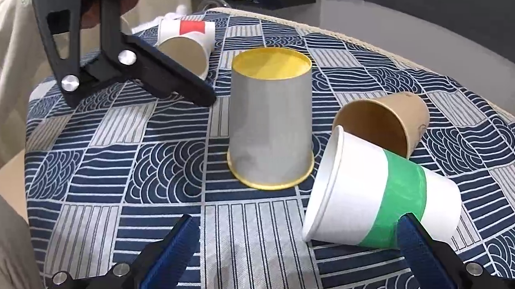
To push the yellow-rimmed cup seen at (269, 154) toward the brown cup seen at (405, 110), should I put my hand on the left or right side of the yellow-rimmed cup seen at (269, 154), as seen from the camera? left
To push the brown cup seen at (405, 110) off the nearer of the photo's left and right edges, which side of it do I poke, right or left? left
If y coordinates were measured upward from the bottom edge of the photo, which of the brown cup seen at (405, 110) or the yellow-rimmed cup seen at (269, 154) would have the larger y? the brown cup
